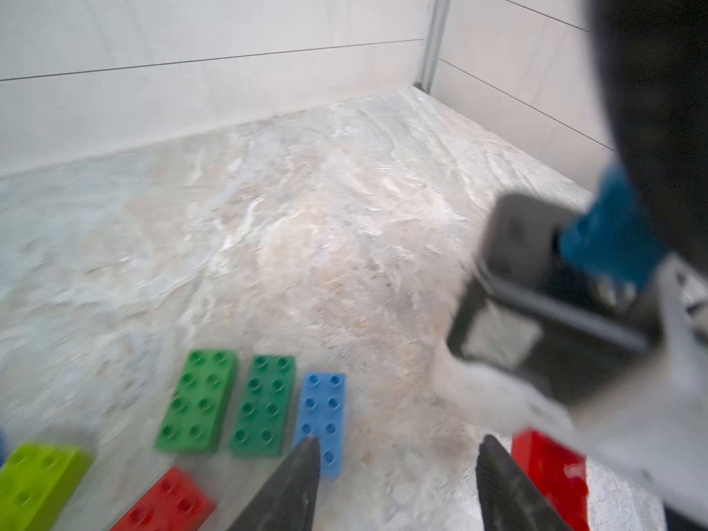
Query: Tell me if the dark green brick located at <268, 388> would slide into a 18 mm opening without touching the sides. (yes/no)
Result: No
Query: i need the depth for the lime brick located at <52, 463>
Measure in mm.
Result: 168
